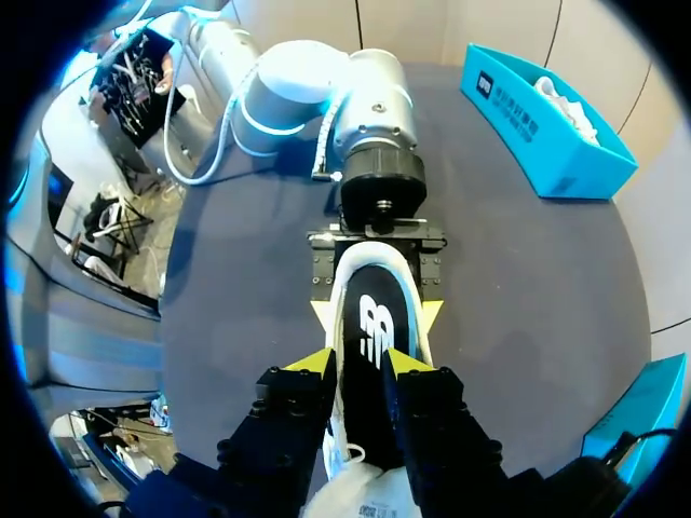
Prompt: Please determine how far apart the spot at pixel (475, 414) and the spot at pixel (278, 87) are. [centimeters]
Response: That's roughly 41.6 cm.

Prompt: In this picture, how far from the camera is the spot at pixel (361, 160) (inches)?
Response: 5.9 in or so.

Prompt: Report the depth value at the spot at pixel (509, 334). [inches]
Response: The camera is 8.6 in from the spot at pixel (509, 334).

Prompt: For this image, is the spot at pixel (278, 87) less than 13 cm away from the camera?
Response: No

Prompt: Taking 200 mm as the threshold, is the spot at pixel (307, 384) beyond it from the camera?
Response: No

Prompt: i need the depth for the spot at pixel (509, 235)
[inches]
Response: The spot at pixel (509, 235) sits about 10.3 in away.

